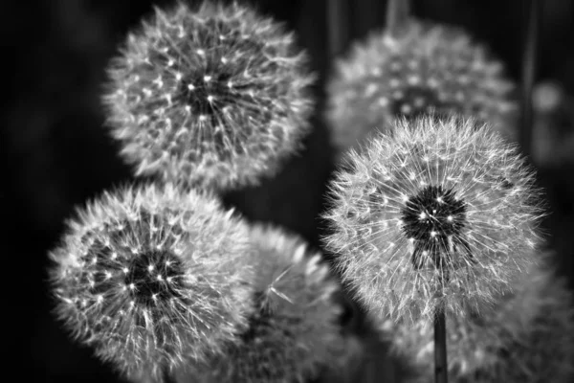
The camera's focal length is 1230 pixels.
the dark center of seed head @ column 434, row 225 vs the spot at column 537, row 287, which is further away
the spot at column 537, row 287
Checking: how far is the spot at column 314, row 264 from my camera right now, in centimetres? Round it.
about 29 centimetres
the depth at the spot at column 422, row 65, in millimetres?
about 323 millimetres
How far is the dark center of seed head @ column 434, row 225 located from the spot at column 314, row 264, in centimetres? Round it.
about 6 centimetres
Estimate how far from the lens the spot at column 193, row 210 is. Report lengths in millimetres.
about 265 millimetres
